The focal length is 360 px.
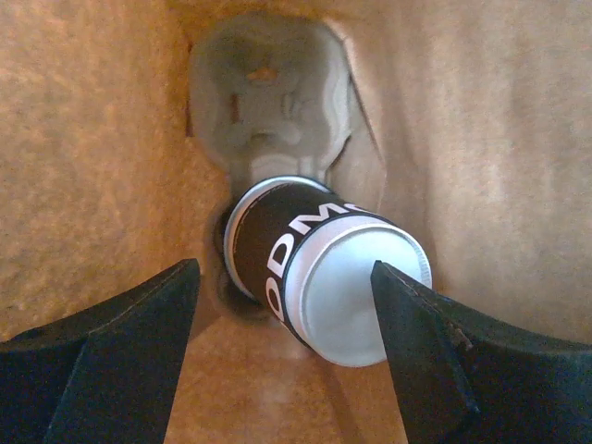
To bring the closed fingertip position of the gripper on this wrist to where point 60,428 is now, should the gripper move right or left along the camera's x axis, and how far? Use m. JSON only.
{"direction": "left", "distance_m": 0.040}

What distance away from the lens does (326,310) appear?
14.5 centimetres

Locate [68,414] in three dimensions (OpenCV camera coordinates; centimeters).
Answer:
(-3.9, 3.4, 6.4)

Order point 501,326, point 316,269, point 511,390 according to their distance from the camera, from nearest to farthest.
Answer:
point 511,390
point 501,326
point 316,269

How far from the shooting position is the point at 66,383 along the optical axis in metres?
0.062

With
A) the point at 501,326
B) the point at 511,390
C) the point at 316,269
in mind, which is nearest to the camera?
the point at 511,390

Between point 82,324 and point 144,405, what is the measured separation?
30 millimetres

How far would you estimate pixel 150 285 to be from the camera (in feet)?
0.366

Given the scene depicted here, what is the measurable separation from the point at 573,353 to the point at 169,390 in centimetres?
10.8

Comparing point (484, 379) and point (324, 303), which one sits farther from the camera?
point (324, 303)

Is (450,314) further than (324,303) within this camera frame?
No

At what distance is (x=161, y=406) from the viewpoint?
0.107 metres

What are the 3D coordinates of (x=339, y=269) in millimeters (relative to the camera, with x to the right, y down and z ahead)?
(20, 18, 145)

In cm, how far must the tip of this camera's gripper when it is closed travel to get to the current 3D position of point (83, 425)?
9.1

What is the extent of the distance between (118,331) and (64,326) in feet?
0.039

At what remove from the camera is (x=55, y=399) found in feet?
0.196

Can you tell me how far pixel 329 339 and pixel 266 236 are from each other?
0.059 metres

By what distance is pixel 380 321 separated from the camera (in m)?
0.135

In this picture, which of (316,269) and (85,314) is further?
(316,269)

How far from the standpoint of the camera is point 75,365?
0.211 ft

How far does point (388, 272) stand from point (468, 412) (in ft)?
0.203

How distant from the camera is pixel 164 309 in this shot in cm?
10.8

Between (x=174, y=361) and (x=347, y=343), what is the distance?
0.226 ft

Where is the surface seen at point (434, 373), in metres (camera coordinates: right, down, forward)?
(0.035, 0.036, 0.087)

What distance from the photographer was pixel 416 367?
0.324 feet

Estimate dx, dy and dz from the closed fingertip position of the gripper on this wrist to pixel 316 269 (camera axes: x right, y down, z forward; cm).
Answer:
(1.2, -0.1, -0.8)
